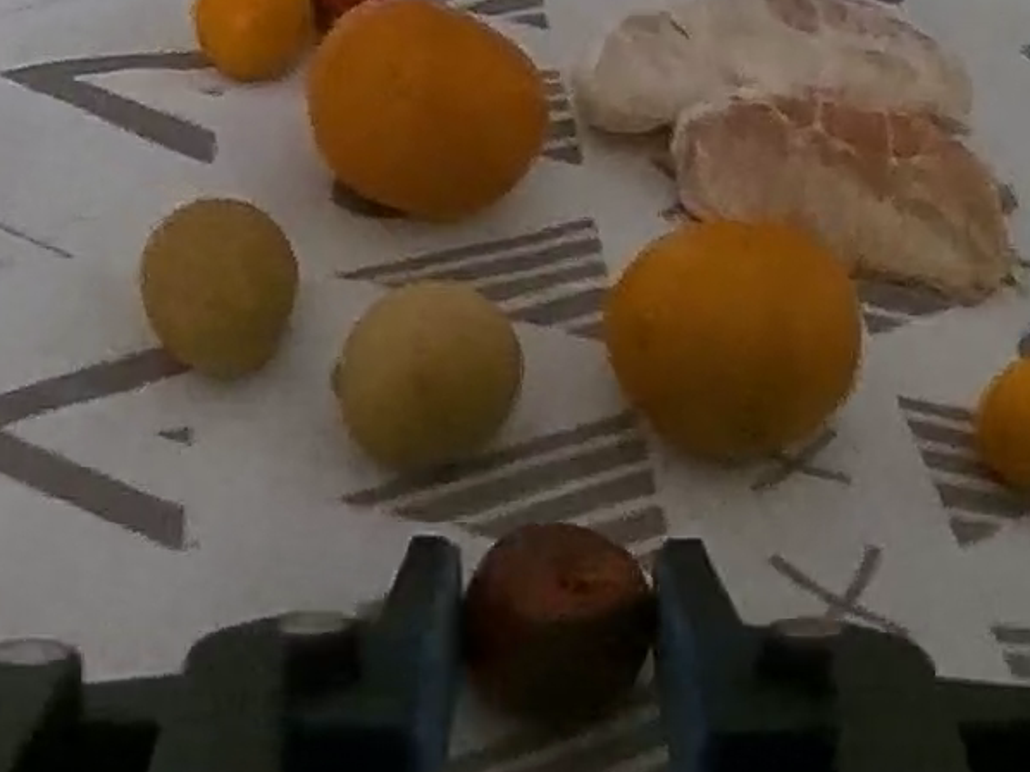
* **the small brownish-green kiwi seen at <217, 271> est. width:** 2.5cm
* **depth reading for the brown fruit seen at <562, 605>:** 13.8cm
